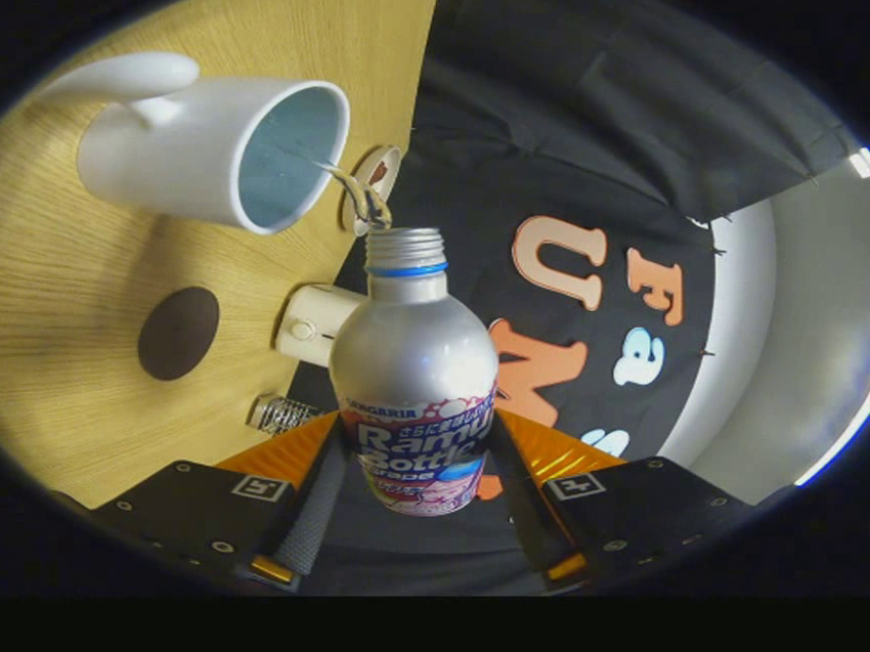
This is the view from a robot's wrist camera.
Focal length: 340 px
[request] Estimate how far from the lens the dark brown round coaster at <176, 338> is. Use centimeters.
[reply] It's about 20.9 centimeters away.
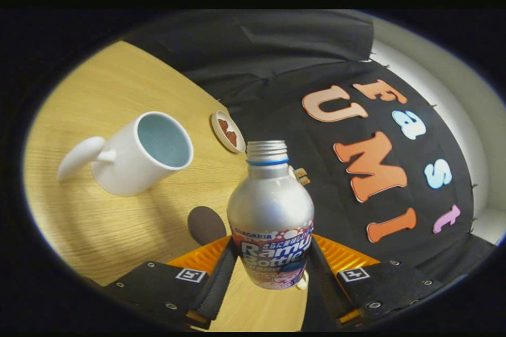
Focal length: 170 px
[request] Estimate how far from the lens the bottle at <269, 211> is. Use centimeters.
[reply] It's about 10.2 centimeters away.
